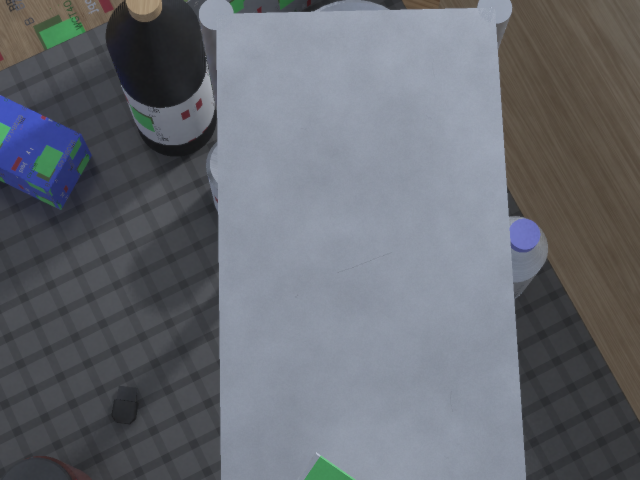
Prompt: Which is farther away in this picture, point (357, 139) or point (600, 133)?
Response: Point (600, 133).

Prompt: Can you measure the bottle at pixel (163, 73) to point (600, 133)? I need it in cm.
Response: Approx. 62 centimetres.

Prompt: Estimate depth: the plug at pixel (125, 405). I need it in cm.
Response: Approx. 136 centimetres.

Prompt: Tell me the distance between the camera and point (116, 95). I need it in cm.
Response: Approx. 146 centimetres.

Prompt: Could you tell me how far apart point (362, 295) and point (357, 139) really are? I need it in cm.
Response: Approx. 9 centimetres.

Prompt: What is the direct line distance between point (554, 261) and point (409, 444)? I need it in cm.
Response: Approx. 133 centimetres.

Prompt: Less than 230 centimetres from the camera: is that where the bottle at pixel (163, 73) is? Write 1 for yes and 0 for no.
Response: 1

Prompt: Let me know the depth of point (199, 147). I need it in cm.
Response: Approx. 144 centimetres.

